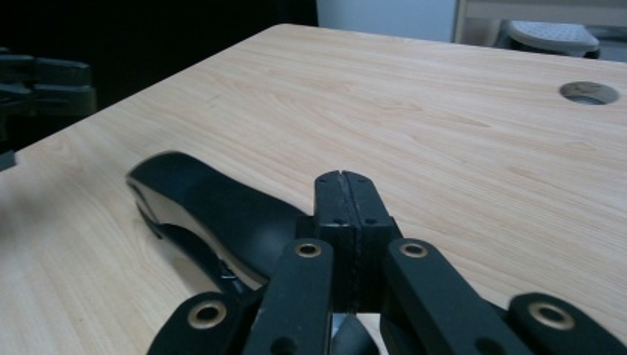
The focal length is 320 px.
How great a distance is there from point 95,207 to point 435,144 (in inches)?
13.41

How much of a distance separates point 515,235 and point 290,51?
458 mm

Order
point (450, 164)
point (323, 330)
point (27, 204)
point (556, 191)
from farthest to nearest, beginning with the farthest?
1. point (27, 204)
2. point (450, 164)
3. point (556, 191)
4. point (323, 330)

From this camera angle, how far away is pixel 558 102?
0.330 meters

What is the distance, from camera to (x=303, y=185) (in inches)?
11.62

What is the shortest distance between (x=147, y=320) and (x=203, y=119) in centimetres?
26.8

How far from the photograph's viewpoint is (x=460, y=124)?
1.073ft

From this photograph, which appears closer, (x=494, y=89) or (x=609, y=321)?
(x=609, y=321)

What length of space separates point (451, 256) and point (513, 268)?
0.123ft

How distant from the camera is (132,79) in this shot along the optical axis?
2.793 ft

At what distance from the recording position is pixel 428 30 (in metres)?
1.392

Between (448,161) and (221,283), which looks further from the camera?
(448,161)

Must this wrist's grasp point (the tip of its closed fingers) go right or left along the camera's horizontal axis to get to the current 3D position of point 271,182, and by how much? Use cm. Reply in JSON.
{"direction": "left", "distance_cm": 4.8}

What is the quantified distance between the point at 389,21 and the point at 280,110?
131.3 centimetres

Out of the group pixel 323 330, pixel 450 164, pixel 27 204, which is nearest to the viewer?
pixel 323 330

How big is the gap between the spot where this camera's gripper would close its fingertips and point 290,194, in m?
0.179

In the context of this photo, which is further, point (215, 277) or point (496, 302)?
point (215, 277)

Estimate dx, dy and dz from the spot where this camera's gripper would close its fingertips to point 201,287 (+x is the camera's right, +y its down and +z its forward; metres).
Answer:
(-0.089, 0.073, 0.119)

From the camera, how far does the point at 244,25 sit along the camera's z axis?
1.120m

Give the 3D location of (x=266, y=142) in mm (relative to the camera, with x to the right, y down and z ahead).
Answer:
(-51, -38, 356)

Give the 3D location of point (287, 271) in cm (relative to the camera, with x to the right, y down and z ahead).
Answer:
(-0.5, 1.8, 6.2)

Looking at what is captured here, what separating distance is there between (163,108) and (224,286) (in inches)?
13.47

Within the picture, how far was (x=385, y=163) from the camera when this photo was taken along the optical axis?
0.988 feet

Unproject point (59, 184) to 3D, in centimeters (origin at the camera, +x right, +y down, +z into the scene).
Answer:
(-28.4, 0.8, 35.8)

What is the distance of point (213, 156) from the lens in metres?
0.353

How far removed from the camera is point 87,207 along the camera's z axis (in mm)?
319

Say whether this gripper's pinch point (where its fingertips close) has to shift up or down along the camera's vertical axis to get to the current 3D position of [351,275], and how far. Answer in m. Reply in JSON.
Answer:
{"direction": "down", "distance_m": 0.017}
